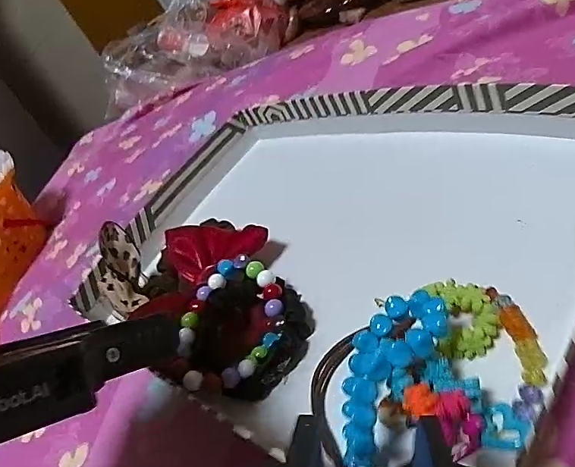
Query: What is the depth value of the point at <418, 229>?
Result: 24 cm
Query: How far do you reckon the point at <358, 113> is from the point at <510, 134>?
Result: 11 cm
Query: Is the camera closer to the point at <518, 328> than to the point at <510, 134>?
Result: yep
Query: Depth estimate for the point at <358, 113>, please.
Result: 33 cm
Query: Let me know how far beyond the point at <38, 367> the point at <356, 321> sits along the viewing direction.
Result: 11 cm
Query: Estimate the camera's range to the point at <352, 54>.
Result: 50 cm
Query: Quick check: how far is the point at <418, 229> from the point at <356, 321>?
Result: 6 cm
